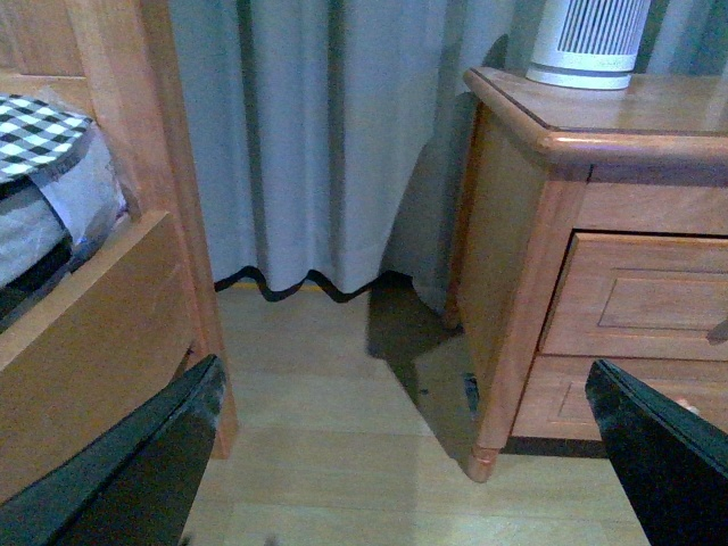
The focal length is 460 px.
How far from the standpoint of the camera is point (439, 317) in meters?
0.961

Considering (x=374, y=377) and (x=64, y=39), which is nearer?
(x=64, y=39)

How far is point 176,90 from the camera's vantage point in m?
0.444

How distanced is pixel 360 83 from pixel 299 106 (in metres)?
0.117

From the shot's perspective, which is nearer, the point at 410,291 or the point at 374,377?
the point at 374,377

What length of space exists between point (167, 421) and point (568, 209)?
402 mm

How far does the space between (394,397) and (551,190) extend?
0.478 meters

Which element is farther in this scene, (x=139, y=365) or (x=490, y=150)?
(x=490, y=150)

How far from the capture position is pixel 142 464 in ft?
0.235

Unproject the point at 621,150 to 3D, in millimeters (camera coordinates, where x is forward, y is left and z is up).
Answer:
(367, -210, 105)

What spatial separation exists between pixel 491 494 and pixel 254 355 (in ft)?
1.538

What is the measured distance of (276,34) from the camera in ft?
2.299

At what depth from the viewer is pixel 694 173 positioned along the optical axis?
386 millimetres

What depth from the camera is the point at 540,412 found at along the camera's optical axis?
21.90 inches

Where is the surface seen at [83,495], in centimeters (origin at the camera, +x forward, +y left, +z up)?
(6.2, 3.9, -3.0)

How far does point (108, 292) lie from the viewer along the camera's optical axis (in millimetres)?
354

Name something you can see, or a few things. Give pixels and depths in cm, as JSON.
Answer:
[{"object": "nightstand", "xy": [534, 217], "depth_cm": 41.5}]

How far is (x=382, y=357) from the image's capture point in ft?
2.801
